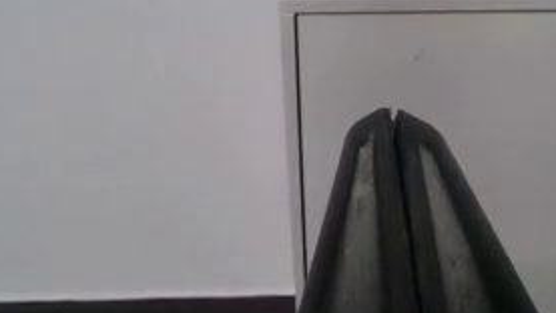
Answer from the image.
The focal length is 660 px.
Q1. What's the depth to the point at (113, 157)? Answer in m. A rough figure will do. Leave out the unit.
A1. 0.83

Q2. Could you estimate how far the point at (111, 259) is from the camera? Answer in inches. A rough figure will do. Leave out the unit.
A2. 38

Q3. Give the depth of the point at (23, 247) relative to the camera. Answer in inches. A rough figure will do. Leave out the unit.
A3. 37

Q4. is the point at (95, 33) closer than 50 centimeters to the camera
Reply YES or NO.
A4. NO.

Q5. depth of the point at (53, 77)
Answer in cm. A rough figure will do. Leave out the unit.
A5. 76

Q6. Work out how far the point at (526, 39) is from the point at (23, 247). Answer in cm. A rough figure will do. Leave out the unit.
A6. 77

